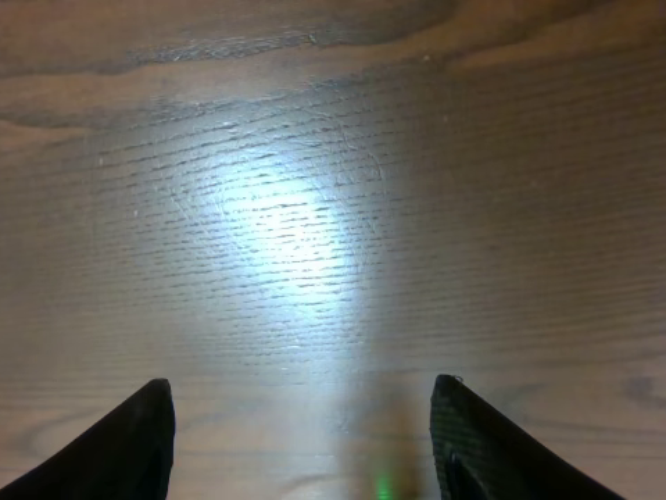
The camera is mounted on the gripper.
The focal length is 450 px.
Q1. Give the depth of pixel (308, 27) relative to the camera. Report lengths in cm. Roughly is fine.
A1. That's 15 cm.

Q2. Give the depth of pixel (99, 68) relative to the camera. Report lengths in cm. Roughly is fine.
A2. That's 16 cm.

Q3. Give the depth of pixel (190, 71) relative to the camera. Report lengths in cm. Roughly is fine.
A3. That's 16 cm.

